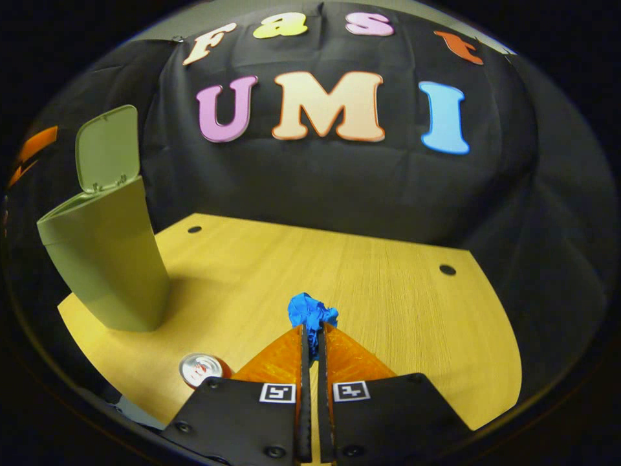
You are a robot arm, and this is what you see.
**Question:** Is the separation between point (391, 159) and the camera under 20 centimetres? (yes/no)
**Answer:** No

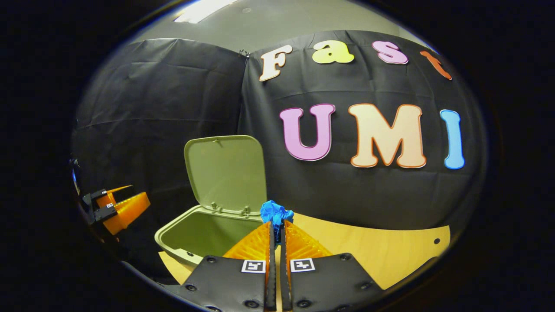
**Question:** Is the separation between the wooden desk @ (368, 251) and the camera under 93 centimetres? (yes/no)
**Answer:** Yes

